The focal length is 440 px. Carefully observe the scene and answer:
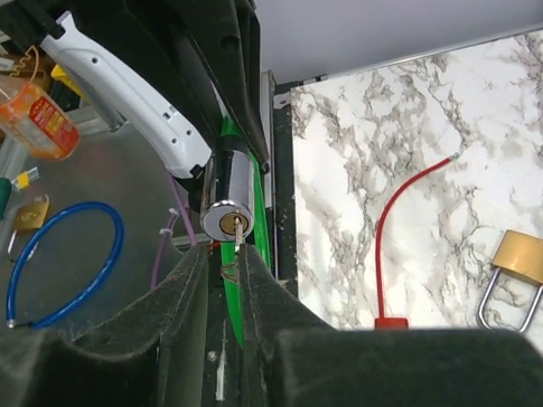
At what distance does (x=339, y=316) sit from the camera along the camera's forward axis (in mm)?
499

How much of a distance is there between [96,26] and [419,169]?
0.491 metres

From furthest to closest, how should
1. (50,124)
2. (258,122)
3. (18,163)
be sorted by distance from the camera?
1. (18,163)
2. (50,124)
3. (258,122)

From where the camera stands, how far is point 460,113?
0.602m

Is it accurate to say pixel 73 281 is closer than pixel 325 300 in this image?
No

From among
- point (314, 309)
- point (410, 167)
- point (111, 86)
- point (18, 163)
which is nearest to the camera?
point (111, 86)

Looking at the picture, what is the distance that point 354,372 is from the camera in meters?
0.034

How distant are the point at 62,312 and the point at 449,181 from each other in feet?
1.774

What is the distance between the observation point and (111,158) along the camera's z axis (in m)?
0.757

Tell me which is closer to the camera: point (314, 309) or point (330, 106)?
point (314, 309)

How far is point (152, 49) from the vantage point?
0.567 feet

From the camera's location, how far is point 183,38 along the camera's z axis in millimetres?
194

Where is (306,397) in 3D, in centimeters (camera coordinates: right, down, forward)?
(0.3, 1.4, 3.3)

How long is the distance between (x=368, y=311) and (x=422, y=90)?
1.110 feet

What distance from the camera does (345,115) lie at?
660mm

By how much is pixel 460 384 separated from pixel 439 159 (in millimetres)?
580

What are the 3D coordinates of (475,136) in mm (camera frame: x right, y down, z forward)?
(260, -85, 576)

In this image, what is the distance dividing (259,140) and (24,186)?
0.715 metres

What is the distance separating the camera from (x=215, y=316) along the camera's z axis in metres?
0.538

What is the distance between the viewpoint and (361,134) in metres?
0.631

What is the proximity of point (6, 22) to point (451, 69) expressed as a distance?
570mm

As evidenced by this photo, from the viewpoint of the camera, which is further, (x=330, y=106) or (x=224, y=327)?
(x=330, y=106)

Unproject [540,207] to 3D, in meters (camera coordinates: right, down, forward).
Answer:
(0.297, 0.004, 0.504)
